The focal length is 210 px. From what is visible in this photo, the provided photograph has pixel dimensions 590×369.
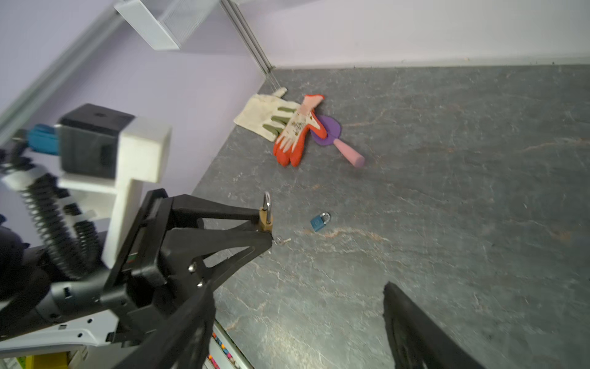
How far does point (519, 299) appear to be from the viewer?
27.3 centimetres

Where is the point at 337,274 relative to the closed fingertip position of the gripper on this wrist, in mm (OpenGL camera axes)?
(73, -117, -289)

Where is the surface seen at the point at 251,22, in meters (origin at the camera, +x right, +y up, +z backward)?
(-0.164, 0.506, -0.721)

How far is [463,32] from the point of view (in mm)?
442

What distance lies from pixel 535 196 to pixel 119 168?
1.635 ft

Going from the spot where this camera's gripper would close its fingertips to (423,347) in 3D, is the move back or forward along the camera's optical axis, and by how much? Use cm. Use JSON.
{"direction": "back", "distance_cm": 3.4}

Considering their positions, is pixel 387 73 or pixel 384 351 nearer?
pixel 384 351

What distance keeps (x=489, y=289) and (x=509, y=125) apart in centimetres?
26.8

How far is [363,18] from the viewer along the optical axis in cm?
52.5

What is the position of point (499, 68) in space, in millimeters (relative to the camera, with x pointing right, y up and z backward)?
(410, 209, -422)

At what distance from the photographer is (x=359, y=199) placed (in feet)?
1.40

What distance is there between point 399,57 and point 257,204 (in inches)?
20.55

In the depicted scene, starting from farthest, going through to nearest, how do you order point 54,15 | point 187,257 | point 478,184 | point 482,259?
1. point 54,15
2. point 478,184
3. point 482,259
4. point 187,257

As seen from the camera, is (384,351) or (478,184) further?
(478,184)

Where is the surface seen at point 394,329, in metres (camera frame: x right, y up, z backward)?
(0.037, -0.055, -0.080)

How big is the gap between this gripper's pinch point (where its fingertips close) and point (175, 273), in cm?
10.4

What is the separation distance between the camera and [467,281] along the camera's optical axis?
30.3cm

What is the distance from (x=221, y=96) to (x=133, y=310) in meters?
0.72

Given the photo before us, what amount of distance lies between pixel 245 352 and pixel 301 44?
79.1 centimetres

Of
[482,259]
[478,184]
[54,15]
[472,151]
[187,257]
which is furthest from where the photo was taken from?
[54,15]

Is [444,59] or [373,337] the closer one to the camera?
[373,337]

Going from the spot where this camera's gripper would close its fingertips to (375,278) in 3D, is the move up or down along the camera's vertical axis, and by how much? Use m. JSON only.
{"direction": "down", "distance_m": 0.110}

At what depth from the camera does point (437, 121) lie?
0.43 metres

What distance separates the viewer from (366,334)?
326 mm

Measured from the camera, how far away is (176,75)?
62.0cm

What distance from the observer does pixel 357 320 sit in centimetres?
33.9

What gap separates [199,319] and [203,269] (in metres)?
0.10
